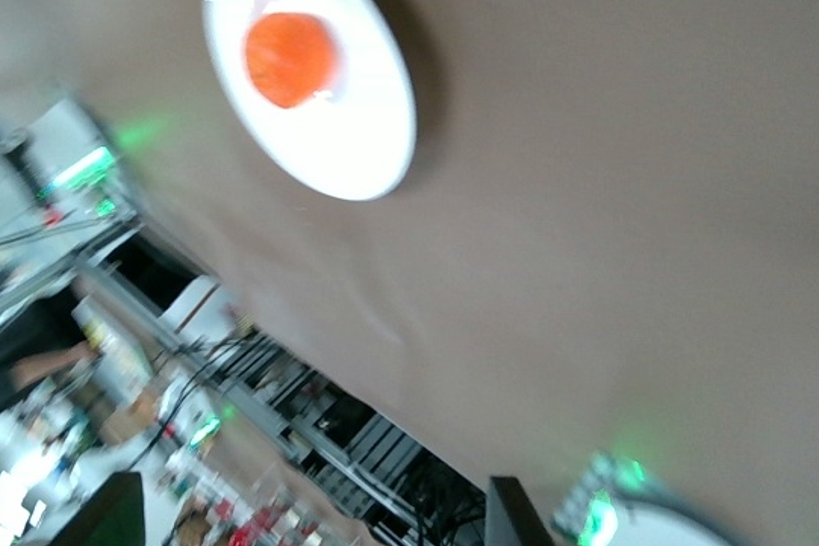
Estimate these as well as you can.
Looking at the wrist camera feed, what's the up/down separation between the plate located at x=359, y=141 and the gripper's pointing line?
=> Estimate: 13 cm up.
Describe the move, relative to the hand, that would put the fingertips at the orange.
=> 4 cm to the left, 19 cm up and 30 cm forward, gripper frame.
Is the plate left or right of the robot hand?
=> It's right for the plate.
How far ahead along the tool axis is the plate from the TCP?
=> 35 cm more.
